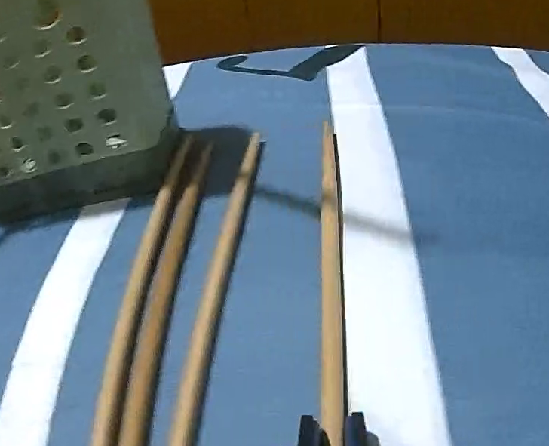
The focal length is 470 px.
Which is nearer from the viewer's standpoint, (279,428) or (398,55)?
(279,428)

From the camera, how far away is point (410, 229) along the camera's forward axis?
184mm

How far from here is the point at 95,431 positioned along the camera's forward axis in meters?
0.13

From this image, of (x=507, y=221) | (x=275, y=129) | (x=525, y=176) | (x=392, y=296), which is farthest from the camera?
(x=275, y=129)

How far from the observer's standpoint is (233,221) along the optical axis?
19.9 cm

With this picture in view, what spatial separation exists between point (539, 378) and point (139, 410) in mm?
131

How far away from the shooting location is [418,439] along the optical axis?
11.8cm

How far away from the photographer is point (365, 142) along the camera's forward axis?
0.24 meters

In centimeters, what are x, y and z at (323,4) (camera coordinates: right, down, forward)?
(12.5, -66.3, 128.4)

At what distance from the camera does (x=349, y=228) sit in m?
0.19

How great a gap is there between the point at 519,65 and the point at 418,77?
0.09 meters

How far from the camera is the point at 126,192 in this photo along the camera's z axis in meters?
0.23

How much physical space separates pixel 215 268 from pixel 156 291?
0.081 ft

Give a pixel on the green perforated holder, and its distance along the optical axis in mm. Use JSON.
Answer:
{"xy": [33, 75], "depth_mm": 187}

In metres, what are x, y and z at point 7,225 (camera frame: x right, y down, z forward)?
(-0.158, -0.006, 0.243)

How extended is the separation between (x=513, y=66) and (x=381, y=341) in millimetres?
267

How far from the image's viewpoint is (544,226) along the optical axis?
0.18 metres

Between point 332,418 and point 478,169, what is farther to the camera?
point 478,169
